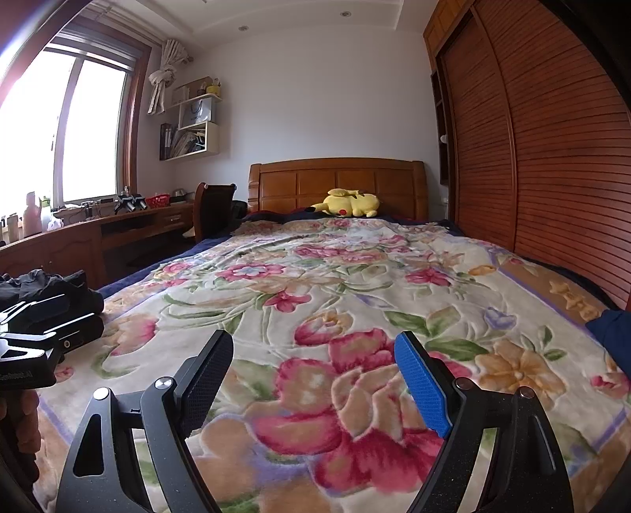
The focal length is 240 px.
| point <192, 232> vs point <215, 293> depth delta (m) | 0.97 |
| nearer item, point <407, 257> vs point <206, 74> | point <407, 257> |
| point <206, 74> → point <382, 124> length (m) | 1.73 |
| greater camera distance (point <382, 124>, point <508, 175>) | point <382, 124> |
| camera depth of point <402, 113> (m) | 1.55 |
